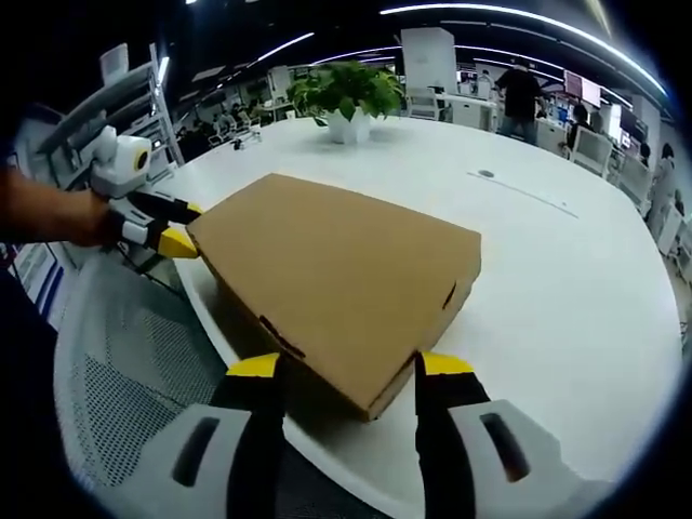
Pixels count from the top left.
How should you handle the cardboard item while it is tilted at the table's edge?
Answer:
Support it from both sides and keep it steady.
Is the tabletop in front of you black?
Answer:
No, it's white.
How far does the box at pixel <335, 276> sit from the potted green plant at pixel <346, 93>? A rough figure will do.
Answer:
0.63 meters.
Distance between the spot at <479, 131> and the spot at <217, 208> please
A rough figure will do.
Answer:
1.04 meters.
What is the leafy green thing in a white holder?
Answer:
A potted plant.
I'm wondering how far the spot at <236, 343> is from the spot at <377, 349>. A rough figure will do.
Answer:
0.19 meters.
